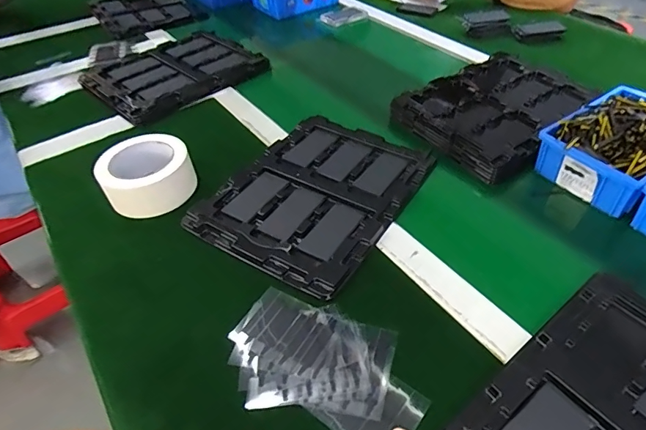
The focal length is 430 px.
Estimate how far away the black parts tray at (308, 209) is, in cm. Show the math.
Edge pixels: (181, 223), (435, 159)
Real size ≈ 34.4 cm
Size in the image = sqrt((435 - 181)^2 + (223 - 159)^2) = 262 px
Distance from the camera = focal length * real size / size in the image = 430 * 34.4 / 262 = 56.5 cm
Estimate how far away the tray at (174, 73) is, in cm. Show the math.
Edge pixels: (106, 105), (260, 53)
Real size ≈ 30.4 cm
Size in the image = sqrt((260 - 106)^2 + (105 - 53)^2) = 163 px
Distance from the camera = focal length * real size / size in the image = 430 * 30.4 / 163 = 80.2 cm
